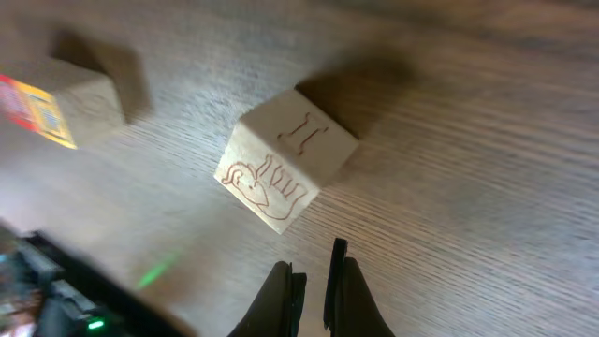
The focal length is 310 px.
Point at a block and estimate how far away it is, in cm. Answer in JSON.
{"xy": [290, 146], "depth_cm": 8.7}
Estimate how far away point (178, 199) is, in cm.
18.4
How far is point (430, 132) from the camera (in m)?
0.090
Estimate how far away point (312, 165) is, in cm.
8.6
